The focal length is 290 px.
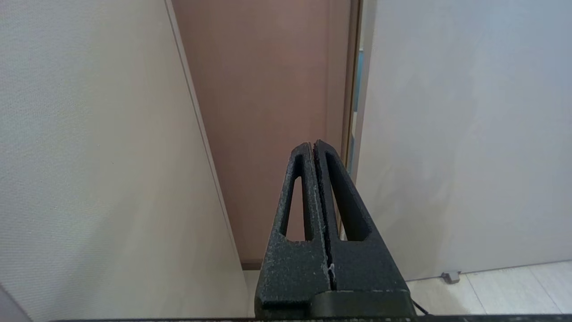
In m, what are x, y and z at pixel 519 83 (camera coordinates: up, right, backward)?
(0.167, 0.500, -0.612)

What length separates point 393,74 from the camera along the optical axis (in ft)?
1.959

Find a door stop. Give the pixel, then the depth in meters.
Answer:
(451,276), 0.926 meters

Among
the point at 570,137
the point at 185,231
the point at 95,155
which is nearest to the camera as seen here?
the point at 95,155

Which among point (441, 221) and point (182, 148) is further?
point (441, 221)

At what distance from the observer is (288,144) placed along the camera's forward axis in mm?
744

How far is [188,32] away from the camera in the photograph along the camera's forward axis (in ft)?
1.957

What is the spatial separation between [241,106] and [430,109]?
425 mm

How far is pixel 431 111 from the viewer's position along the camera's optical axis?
642 millimetres

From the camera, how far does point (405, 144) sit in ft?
2.246

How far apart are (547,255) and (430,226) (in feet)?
1.452

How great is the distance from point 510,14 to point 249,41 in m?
0.504

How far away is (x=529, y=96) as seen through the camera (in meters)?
0.627

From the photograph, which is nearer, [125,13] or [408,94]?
[125,13]

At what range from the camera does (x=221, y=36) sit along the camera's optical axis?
1.980 ft

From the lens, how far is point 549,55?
583 mm

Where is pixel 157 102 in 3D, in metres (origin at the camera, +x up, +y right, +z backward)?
(0.088, -0.187, -0.424)

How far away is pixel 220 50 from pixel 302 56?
0.176 m
